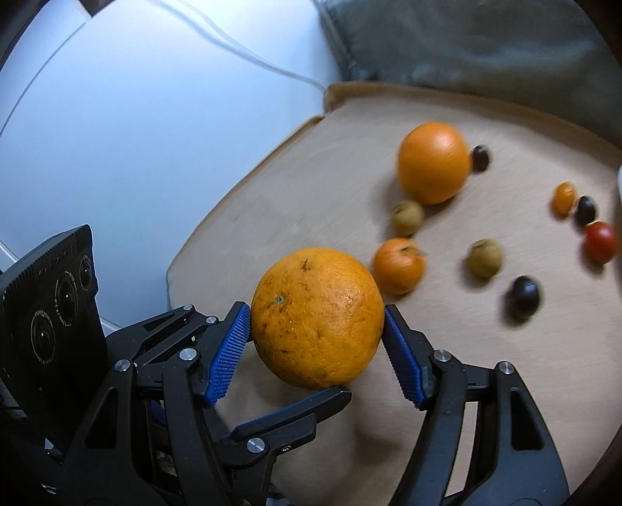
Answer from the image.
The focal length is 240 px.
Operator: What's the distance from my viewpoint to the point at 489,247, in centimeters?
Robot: 12.3
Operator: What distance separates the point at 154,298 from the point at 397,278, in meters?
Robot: 0.365
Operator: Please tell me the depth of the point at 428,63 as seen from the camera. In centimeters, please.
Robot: 22.8
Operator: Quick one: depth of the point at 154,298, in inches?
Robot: 12.7
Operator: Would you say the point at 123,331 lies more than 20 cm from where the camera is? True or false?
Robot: False.
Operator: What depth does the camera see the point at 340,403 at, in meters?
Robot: 0.086
